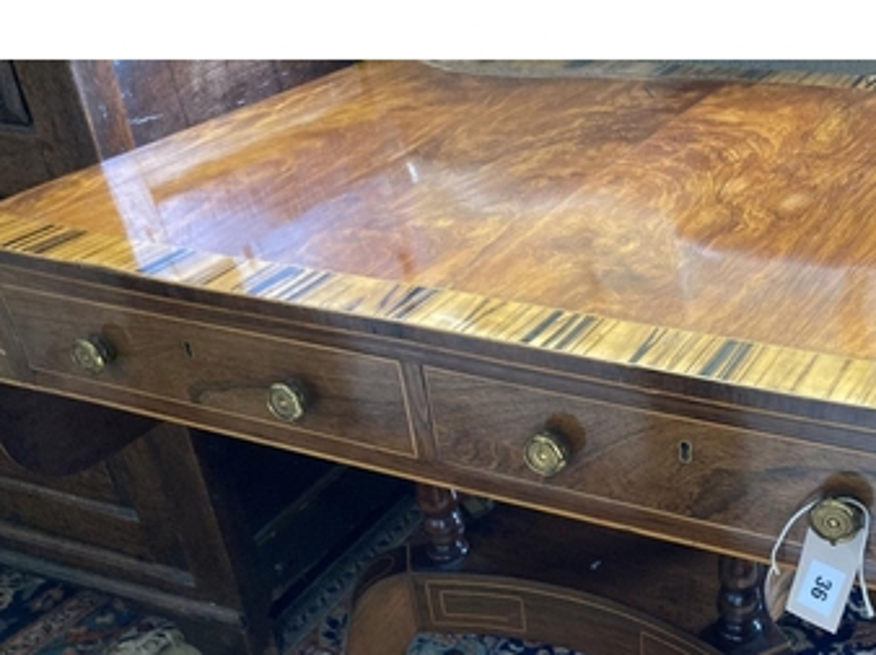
What's your best estimate of how long the paper lot tag at <825, 578> is? Tell me briefly.
Roughly 7.2 centimeters at its longest.
width check, the paper lot tag at <825, 578> vs 6 centimeters: is it wider
(yes/no)
No
Distance, the curved table base at <646, 651> to the paper lot tag at <825, 578>? Tell me briefly.
Around 35.0 centimeters.
From the camera, how far is the paper lot tag at <825, 578>? Tell me briefly.
108.0 centimeters from the camera.
Farther one, the curved table base at <646, 651> or the frieze drawer at <721, 477>? Tell me briefly.
The curved table base.
